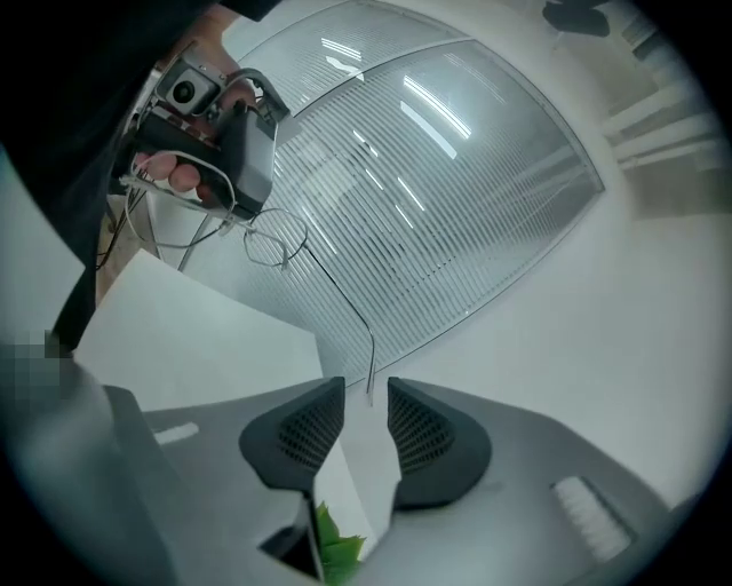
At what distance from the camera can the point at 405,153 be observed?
0.513m

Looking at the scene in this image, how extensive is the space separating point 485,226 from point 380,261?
425mm

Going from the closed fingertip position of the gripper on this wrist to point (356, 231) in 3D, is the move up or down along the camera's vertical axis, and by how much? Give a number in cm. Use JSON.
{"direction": "up", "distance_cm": 26.2}

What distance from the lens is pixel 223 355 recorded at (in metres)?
0.298

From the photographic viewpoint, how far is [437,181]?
53.0cm

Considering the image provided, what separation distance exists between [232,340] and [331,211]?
19.85 inches

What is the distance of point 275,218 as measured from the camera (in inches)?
23.39

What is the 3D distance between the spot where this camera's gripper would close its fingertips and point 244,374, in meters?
0.362

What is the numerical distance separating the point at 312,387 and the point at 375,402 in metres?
0.594

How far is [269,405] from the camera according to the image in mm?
60

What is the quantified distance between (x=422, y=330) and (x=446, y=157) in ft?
2.140

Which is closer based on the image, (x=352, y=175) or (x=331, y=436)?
(x=331, y=436)

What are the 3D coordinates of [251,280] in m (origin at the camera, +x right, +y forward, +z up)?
(-0.491, 0.653, 0.043)

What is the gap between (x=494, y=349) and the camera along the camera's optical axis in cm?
46.5

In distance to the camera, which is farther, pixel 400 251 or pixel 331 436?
pixel 400 251

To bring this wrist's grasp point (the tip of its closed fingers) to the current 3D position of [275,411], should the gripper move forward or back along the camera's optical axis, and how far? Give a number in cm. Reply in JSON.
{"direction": "back", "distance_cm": 4.9}

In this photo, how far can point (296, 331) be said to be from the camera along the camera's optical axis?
559mm

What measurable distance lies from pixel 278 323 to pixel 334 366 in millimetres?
314

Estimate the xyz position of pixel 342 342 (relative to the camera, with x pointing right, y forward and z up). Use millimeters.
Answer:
(-97, 668, -206)

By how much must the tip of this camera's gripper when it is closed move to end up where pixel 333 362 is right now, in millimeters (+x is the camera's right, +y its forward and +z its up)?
(-133, 577, -244)

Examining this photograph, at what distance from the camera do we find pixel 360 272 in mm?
616

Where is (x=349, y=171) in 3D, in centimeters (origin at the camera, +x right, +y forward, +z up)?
(-6.3, 54.5, 43.0)

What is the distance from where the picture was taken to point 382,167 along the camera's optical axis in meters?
0.534

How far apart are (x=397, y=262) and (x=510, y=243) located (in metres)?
0.472

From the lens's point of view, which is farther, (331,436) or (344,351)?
(344,351)
